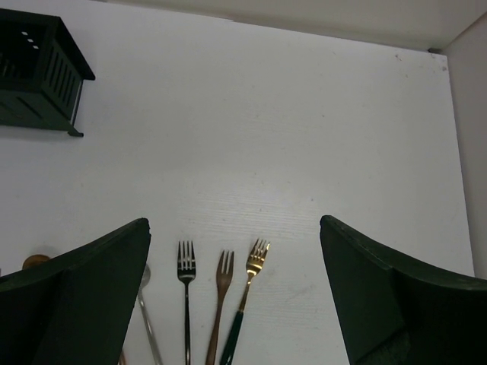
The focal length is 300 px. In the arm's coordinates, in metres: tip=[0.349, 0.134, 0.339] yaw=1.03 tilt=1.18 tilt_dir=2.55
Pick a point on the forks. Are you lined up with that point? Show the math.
Forks: pixel (223, 277)
Where the gripper would land if lowered straight down: (215, 259)
Error right in the picture ≈ 0.012 m
Error up in the picture ≈ -0.026 m
Picture right, in the arm's axes = (cos(yaw), sin(yaw)) = (cos(1.03), sin(1.03)) = (0.515, 0.857)
Picture up, in the arm's axes = (-sin(yaw), cos(yaw)) = (-0.857, 0.515)
Move = error right × picture right + error up × picture up = 0.012 × (0.515, 0.857) + (-0.026) × (-0.857, 0.515) = (0.028, -0.003) m
New position = tip + move = (0.349, 0.134) + (0.028, -0.003) = (0.377, 0.131) m
Length of the move = √(0.028² + (-0.003)²) = 0.028 m
Lined up (within 0.02 m)? 0.028 ≥ 0.02, so no
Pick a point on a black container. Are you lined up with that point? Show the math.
Black container: pixel (38, 72)
Where the gripper would land if lowered straight down: (215, 259)
Error right in the picture ≈ -0.212 m
Error up in the picture ≈ 0.199 m
Picture right, in the arm's axes = (cos(yaw), sin(yaw)) = (cos(1.03), sin(1.03)) = (0.515, 0.857)
Picture up, in the arm's axes = (-sin(yaw), cos(yaw)) = (-0.857, 0.515)
Move = error right × picture right + error up × picture up = -0.212 × (0.515, 0.857) + 0.199 × (-0.857, 0.515) = (-0.280, -0.079) m
New position = tip + move = (0.349, 0.134) + (-0.280, -0.079) = (0.069, 0.055) m
Length of the move = √((-0.280)² + (-0.079)²) = 0.291 m
Lined up (within 0.02 m)? 0.291 ≥ 0.02, so no
